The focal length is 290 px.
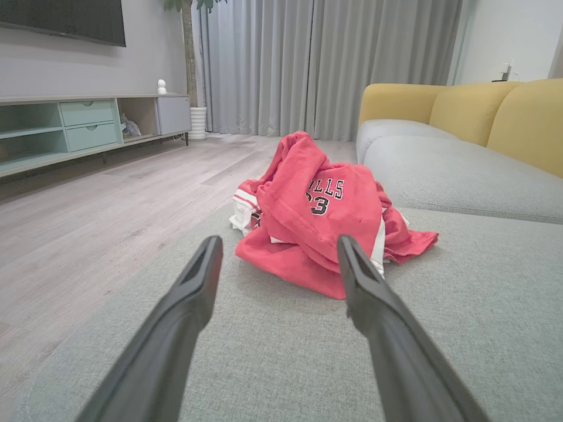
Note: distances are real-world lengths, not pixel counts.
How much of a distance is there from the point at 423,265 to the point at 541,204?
0.542 m

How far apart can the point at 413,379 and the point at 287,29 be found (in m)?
4.006

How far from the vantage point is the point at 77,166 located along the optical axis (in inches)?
84.33

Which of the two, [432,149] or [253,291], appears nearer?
[253,291]

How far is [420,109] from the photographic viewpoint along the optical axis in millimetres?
2612

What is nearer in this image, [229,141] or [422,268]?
[422,268]

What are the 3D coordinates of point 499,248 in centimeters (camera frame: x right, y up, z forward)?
(27.1, -4.7, 34.9)

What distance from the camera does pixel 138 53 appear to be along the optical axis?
263.8cm

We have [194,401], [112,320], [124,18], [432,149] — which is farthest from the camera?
[124,18]

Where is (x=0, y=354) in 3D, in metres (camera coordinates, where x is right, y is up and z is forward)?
(-0.673, -0.343, 0.631)

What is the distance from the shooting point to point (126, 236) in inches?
45.91

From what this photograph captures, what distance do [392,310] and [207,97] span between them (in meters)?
4.243

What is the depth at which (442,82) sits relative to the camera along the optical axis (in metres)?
3.290

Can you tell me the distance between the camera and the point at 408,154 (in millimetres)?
1057

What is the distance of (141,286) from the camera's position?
0.308m

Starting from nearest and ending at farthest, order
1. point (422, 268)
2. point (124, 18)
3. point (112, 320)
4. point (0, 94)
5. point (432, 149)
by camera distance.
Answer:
1. point (112, 320)
2. point (422, 268)
3. point (432, 149)
4. point (0, 94)
5. point (124, 18)

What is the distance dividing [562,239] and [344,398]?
1.332 feet

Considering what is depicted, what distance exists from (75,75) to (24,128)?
25.66 inches

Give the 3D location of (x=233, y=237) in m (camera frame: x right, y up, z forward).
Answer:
(-0.065, -0.037, 0.390)

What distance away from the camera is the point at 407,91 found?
262.1 centimetres

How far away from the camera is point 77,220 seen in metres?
1.281

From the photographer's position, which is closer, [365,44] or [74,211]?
[74,211]

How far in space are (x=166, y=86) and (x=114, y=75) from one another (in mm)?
732
